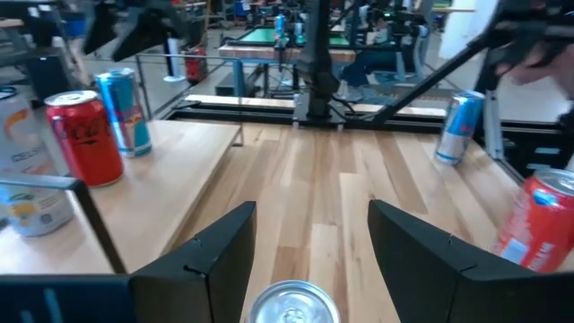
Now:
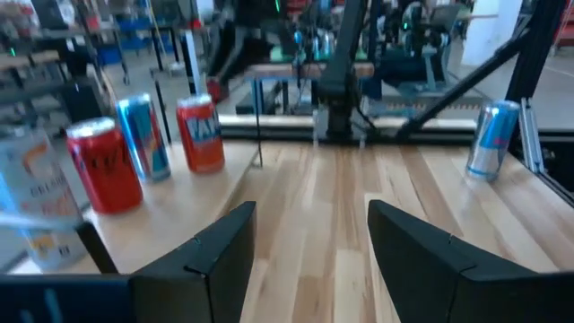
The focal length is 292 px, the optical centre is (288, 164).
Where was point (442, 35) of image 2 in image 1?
[421, 27]
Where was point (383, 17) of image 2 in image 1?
[366, 6]
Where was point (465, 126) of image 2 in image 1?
[436, 114]
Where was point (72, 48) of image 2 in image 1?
[36, 14]
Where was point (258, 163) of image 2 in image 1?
[239, 142]
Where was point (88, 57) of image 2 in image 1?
[54, 27]
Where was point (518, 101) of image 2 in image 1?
[484, 93]
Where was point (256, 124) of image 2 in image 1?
[238, 104]
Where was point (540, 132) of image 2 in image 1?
[502, 122]
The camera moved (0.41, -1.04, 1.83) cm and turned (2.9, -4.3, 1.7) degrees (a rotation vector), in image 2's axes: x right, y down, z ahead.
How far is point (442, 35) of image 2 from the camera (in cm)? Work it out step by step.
Same point in image 1: (421, 27)
Lens distortion: small
Without the rotation = (421, 27) rotated by (-2.9, 4.3, -1.7) degrees = (441, 36)
Shift in x = 441 - 442 = -1 px, too small to triangulate
Depth by eye ≈ 146.2 cm
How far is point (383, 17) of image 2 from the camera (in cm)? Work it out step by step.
Same point in image 1: (366, 6)
Lens distortion: small
Without the rotation = (366, 6) rotated by (-2.9, 4.3, -1.7) degrees = (383, 19)
Shift in y = 19 - 17 = 2 px, too small to triangulate
Depth by eye ≈ 194.5 cm
